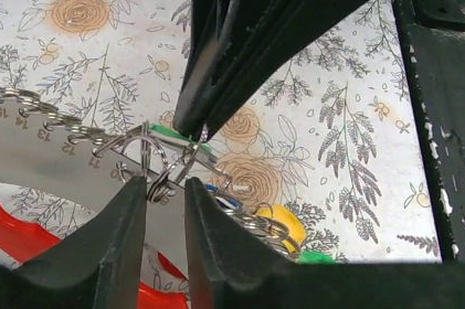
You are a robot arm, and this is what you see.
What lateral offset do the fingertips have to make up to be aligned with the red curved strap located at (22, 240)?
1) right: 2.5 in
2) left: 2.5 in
2)
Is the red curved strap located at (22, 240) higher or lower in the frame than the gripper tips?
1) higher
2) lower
2)
